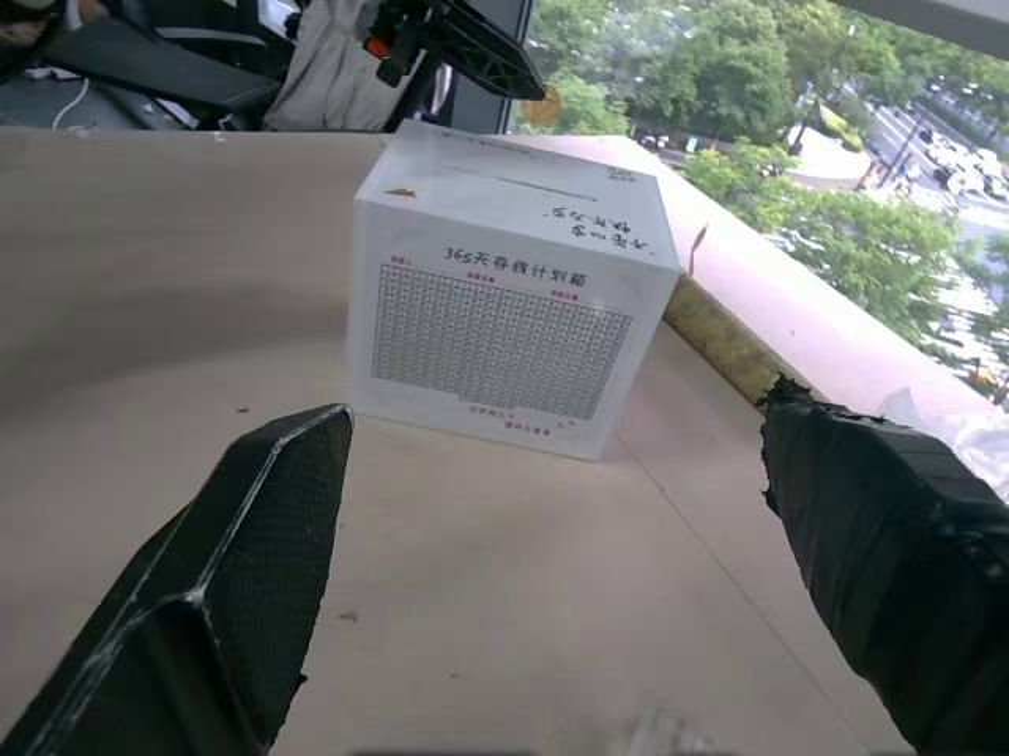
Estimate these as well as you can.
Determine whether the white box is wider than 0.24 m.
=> No.
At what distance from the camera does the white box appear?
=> 0.299 m.
